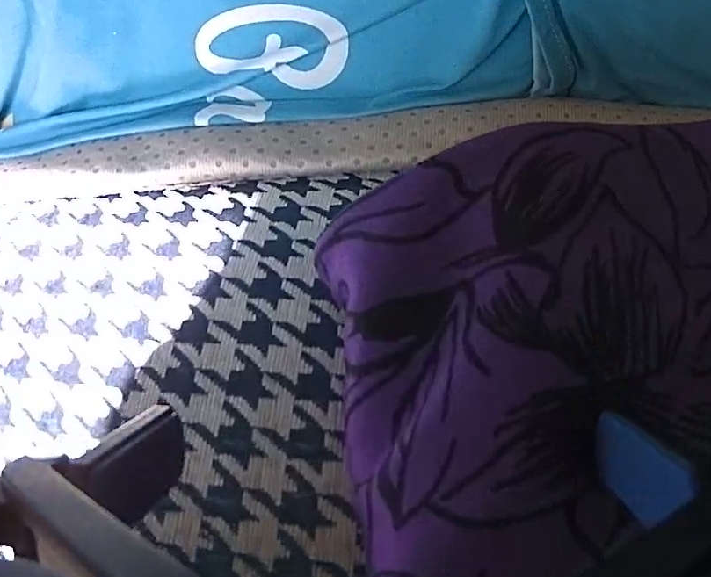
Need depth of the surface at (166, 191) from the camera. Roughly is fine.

~14in.

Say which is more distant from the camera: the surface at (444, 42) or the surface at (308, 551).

The surface at (444, 42).

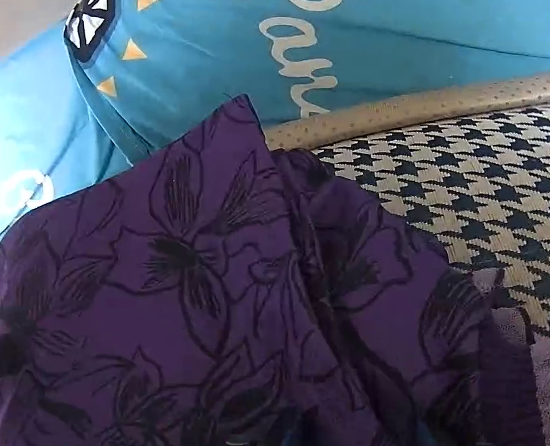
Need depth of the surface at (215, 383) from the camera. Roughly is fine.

~6in.

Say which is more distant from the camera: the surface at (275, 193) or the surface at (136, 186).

The surface at (136, 186).

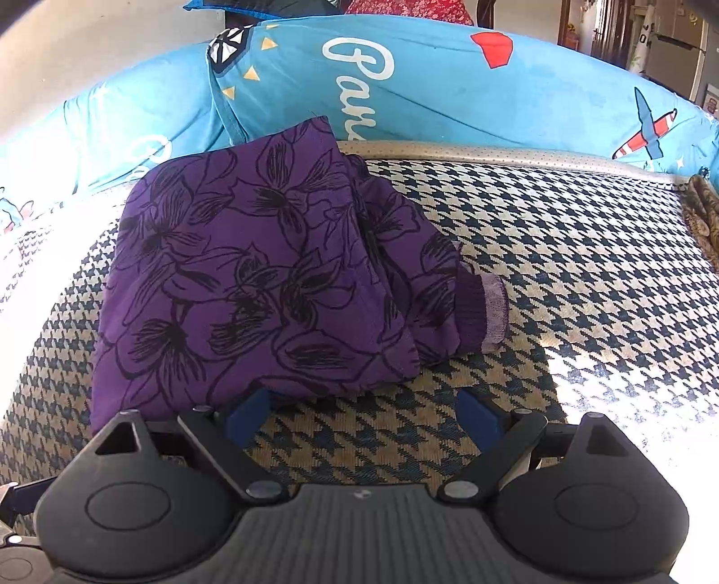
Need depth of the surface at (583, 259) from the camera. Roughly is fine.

~10in.

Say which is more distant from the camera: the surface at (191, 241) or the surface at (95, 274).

The surface at (95, 274).

